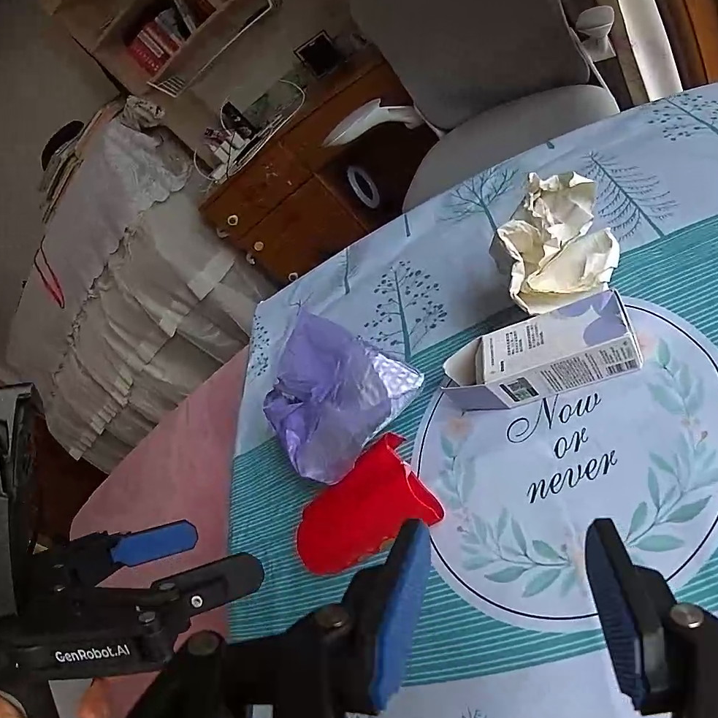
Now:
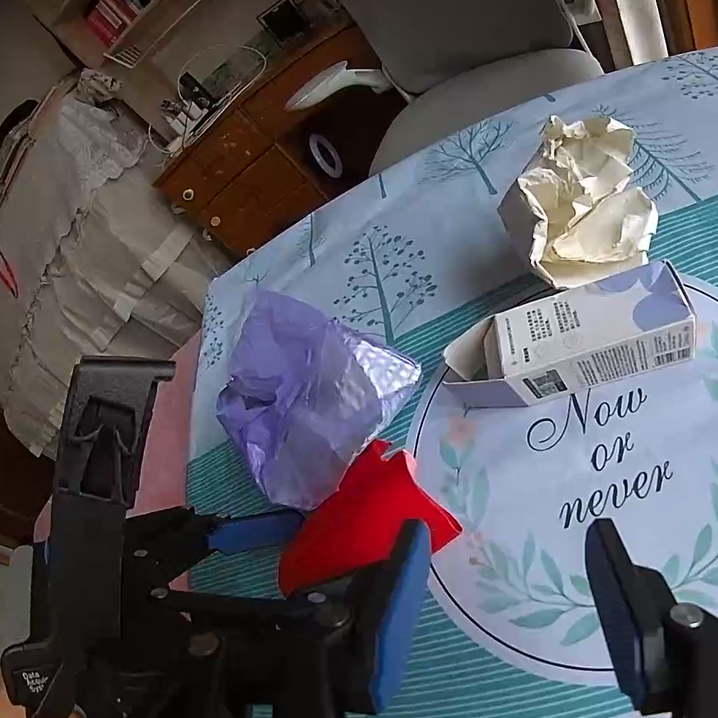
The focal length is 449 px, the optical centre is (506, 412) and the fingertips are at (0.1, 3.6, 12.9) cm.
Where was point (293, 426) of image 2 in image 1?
[323, 417]
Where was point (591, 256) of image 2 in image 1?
[560, 288]
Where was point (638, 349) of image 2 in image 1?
[589, 361]
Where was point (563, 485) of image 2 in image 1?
[531, 469]
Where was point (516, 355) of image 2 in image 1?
[494, 366]
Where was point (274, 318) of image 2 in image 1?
[312, 334]
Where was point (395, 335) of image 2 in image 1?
[412, 353]
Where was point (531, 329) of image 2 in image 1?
[508, 346]
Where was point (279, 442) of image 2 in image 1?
[311, 429]
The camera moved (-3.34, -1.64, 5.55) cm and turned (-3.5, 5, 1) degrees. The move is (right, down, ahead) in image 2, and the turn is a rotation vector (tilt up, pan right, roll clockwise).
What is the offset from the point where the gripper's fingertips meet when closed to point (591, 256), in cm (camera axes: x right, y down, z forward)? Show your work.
In image 1: (560, 288)
Lens distortion: small
With the camera's turn undone = (560, 288) rotated by (3.5, -5, -1) degrees = (519, 258)
Parallax in x = 519 − 591 = -72 px
Pixels from centre = 519 − 506 = 13 px
Depth = (focal length × move right − pixels from centre × move ahead) / parallax = (449 × (-3.34) − 13 × 5.55) / (-72) = (-1499.66 − 72.15) / (-72) = -1571.81 / (-72) = 21.8 cm
Right of the camera ≈ 4.4 cm
Down from the camera ≈ -8.0 cm
From the fingertips = (right, down, depth) − fingertips = (4.4, -8.0, 21.8) − (0.1, 3.6, 12.9) = (4.3, -11.6, 8.9) cm
Would the fingertips close on that exact spot? no
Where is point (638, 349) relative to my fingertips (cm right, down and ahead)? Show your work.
In image 1: (589, 361)
Lens distortion: small
With the camera's turn undone = (589, 361) rotated by (3.5, -5, -1) degrees = (548, 333)
Parallax in x = 548 − 638 = -90 px
Pixels from centre = 548 − 506 = 42 px
Depth = (focal length × move right − pixels from centre × move ahead) / parallax = (449 × (-3.34) − 42 × 5.55) / (-90) = (-1499.66 − 233.1) / (-90) = -1732.76 / (-90) = 19.3 cm
Right of the camera ≈ 5.8 cm
Down from the camera ≈ -2.8 cm
From the fingertips = (right, down, depth) − fingertips = (5.8, -2.8, 19.3) − (0.1, 3.6, 12.9) = (5.7, -6.4, 6.4) cm
Would the fingertips close on that exact spot? no
